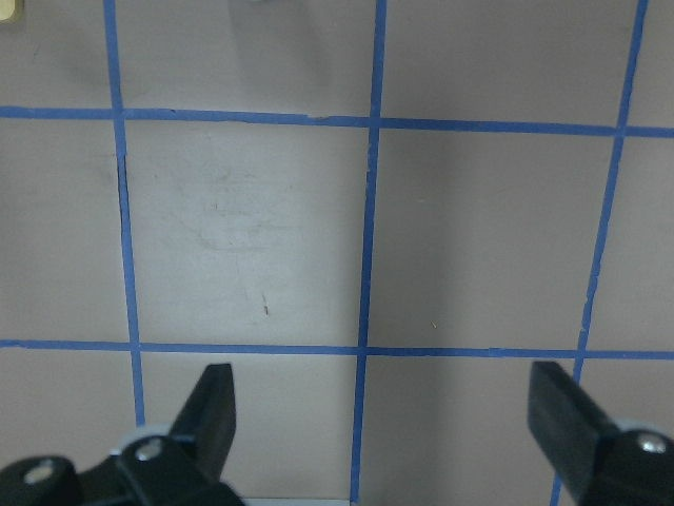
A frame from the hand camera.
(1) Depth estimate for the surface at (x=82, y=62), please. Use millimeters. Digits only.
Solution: 442
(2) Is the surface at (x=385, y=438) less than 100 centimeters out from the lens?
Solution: yes
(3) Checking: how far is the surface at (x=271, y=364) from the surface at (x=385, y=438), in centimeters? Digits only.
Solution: 15.6
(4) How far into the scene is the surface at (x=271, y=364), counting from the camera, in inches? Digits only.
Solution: 20.7
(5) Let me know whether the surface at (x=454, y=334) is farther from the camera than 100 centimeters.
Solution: no
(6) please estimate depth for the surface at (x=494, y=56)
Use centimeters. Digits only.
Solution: 45.4
